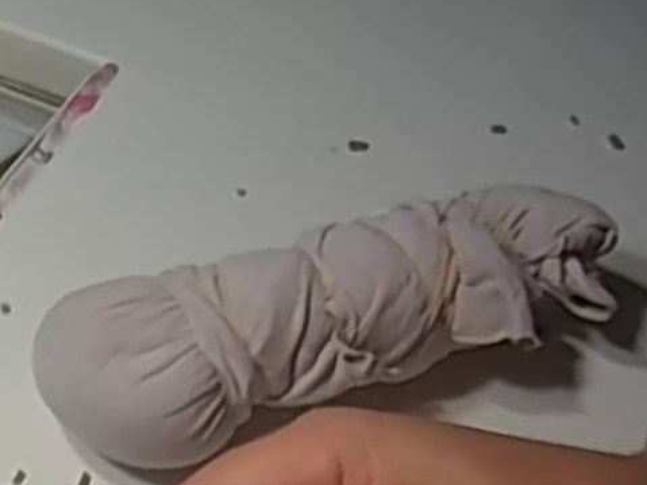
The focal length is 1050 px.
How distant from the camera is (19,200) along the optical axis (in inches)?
16.84

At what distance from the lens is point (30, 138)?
449mm

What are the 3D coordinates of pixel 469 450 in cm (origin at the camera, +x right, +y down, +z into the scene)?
(3.2, 4.9, 26.5)

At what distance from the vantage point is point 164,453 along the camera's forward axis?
333mm

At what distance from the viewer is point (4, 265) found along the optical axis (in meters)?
0.401

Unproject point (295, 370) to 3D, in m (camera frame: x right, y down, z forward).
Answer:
(-0.011, 0.041, 0.347)

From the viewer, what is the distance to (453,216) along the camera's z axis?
0.388 metres

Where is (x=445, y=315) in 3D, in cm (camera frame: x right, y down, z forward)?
(3.7, 2.4, 36.5)

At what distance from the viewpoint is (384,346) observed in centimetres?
35.8

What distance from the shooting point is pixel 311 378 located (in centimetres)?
34.9

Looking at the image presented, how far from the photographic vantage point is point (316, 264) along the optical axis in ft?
1.154

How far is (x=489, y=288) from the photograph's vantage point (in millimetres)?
366
